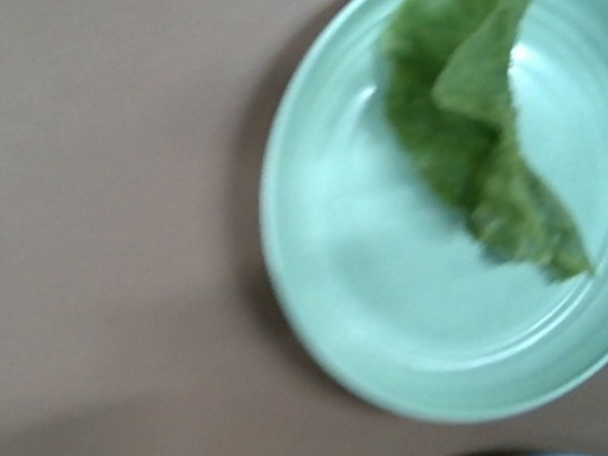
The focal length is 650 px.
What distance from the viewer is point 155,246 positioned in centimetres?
26.9

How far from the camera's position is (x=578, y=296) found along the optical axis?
1.039 ft

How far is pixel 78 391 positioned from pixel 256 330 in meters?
0.081

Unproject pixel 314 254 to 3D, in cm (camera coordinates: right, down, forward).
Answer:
(0.4, 1.2, 27.5)

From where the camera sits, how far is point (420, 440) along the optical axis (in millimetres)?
315

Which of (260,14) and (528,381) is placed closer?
(260,14)

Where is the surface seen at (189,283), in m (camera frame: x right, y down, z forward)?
(-0.049, 0.024, 0.274)

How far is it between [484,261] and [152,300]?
0.494ft

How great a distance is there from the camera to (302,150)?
0.882 ft

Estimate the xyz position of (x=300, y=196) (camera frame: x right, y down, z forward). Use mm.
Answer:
(-2, -13, 272)

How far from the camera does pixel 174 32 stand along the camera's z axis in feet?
0.855

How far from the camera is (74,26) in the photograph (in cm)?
25.0

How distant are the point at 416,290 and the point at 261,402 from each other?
0.283ft

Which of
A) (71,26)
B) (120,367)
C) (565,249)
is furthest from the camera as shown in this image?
(565,249)

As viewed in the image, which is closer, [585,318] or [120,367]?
[120,367]

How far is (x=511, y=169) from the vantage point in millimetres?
275

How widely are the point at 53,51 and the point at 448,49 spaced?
6.14 inches

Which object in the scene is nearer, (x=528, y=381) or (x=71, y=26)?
(x=71, y=26)

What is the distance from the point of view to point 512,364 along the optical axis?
0.307m

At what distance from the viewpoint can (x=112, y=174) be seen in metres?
0.260

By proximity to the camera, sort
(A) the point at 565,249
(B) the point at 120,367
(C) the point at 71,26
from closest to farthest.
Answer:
(C) the point at 71,26
(B) the point at 120,367
(A) the point at 565,249

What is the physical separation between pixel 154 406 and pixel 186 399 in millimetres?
14

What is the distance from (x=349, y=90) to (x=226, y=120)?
2.05 inches
